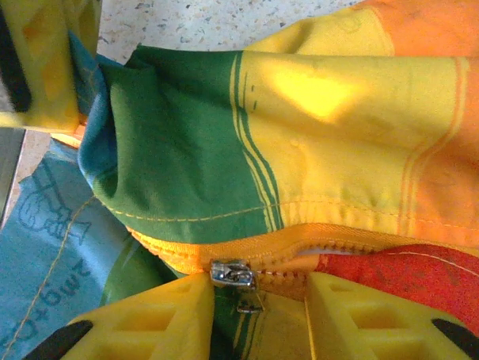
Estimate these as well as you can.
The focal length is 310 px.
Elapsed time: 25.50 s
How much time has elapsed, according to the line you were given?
25.50 seconds
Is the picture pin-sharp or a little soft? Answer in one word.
Soft
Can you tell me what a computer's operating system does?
An operating system manages the computer's hardware and lets other programs run on it.
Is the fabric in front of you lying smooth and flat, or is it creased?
The fabric is creased and folded rather than lying flat.
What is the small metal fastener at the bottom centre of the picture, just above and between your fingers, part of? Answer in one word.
Zipper
What movement along the gripper's own three axes takes its tips to the slider @ (x=231, y=275)? [cm] Answer in JSON. Count right and down and forward as positive.
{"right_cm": -0.8, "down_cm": -1.0, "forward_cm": -0.5}
